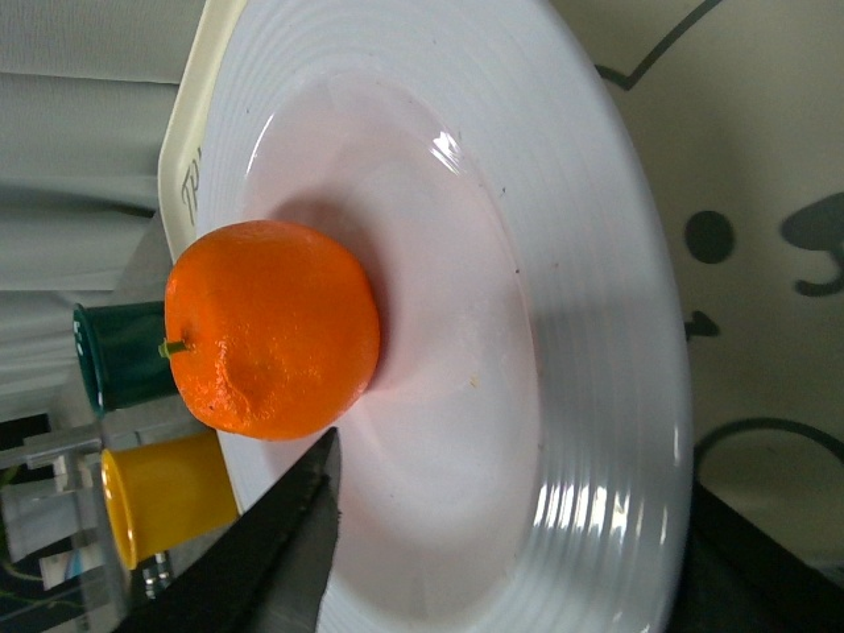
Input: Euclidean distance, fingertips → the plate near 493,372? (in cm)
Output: 4.5
